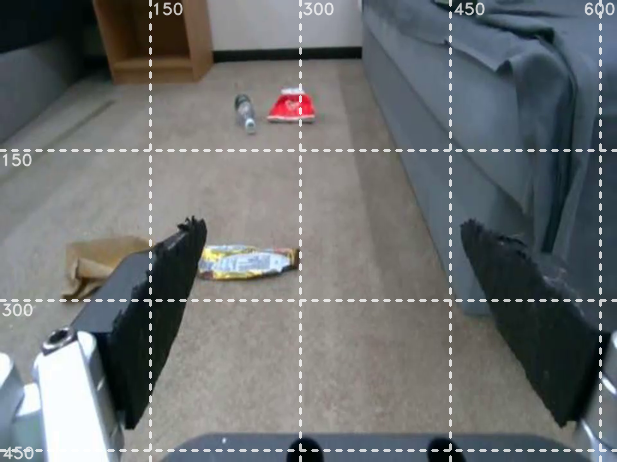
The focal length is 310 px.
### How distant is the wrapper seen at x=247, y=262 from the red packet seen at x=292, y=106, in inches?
24.2 in

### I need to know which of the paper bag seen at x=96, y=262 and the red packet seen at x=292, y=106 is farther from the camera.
the red packet

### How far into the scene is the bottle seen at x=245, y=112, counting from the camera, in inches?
40.0 in

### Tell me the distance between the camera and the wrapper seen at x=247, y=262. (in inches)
22.3 in

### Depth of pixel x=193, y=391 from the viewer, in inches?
16.2 in

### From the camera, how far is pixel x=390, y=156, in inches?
34.2 in

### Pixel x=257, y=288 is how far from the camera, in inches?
21.2 in

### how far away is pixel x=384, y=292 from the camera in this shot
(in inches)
20.7 in

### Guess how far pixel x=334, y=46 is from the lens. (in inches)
65.5 in

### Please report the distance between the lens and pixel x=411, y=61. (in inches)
26.5 in

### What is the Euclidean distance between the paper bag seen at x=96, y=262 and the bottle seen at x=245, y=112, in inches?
24.1 in

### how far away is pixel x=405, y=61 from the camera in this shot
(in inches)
28.4 in

